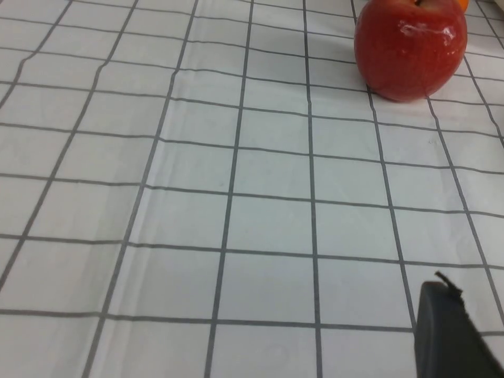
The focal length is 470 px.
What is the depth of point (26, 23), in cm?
32.3
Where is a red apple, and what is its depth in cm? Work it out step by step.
Pixel: (411, 30)
Opposite edges: (354, 50), (464, 50)
Apparent size = 464 - 354 = 110 px
Physical size ~ 7.1 cm
Depth = focal length * physical size / apparent size = 470 * 7.1 / 110 = 30.3 cm
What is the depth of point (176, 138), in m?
0.271
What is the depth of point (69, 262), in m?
0.206
